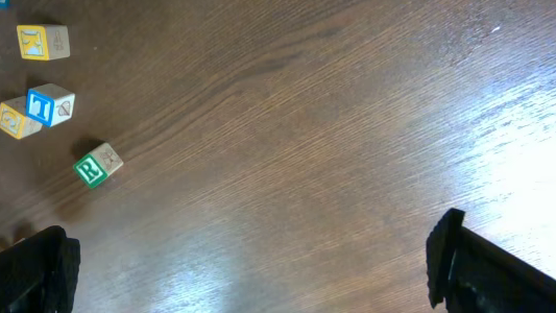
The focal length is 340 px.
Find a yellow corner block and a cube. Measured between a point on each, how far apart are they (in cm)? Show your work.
Yellow corner block: pixel (31, 32), depth ≈ 30.5 cm
Cube: pixel (98, 165), depth ≈ 33.7 cm
Difference across the image ≈ 13.3 cm
Depth difference = 33.7 − 30.5 = 3.2 cm
Straight-line distance = √(difference across the image² + depth difference²) = √(13.3² + 3.2²) = 13.7 cm
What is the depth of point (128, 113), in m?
0.344
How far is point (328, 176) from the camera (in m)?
0.317
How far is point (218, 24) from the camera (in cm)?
29.6
